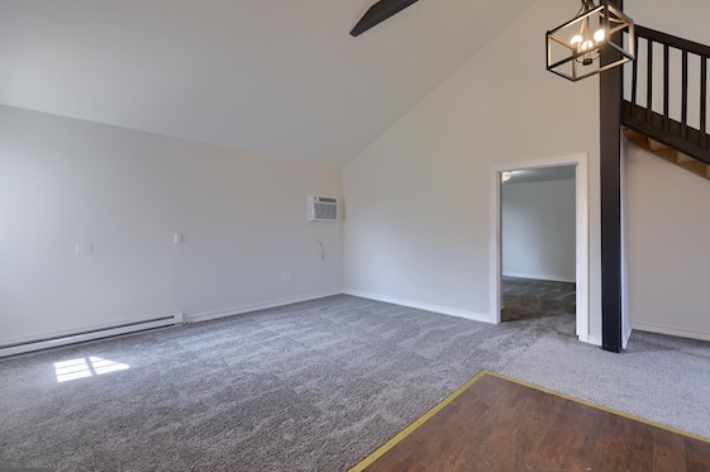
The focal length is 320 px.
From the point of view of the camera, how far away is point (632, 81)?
3197 mm

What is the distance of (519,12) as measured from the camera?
12.6 ft

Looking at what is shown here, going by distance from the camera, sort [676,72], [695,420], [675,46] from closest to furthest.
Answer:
[695,420]
[675,46]
[676,72]

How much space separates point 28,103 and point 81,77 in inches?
26.5

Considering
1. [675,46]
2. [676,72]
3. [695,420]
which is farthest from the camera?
[676,72]

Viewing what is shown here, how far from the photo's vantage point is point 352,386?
2.54 meters

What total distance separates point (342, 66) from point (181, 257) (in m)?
3.21

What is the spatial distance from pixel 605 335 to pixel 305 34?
434cm

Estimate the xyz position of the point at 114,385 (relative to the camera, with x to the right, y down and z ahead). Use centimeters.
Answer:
(-194, 121, 263)

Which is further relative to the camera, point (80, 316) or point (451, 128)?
point (451, 128)

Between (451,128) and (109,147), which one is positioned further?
(451,128)

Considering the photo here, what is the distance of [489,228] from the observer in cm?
411

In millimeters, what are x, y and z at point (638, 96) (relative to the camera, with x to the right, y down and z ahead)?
(3238, -1591, 3488)

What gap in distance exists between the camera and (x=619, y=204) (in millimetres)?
3021

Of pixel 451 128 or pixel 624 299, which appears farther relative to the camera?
pixel 451 128

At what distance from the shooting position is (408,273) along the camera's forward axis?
5.05 metres

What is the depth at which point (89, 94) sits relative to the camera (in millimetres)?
3200

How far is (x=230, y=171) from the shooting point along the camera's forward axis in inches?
183

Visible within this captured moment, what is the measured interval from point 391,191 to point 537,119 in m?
2.29

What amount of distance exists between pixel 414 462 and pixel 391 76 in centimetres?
420

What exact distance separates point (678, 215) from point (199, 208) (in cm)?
582

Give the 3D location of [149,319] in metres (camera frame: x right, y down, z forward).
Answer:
(-2.49, 1.01, 3.93)

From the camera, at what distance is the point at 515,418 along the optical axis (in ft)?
6.86
